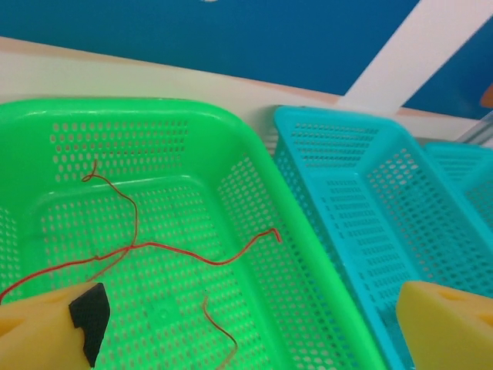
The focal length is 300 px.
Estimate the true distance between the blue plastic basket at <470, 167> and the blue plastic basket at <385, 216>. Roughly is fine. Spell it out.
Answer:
Two hundred fifty-five millimetres
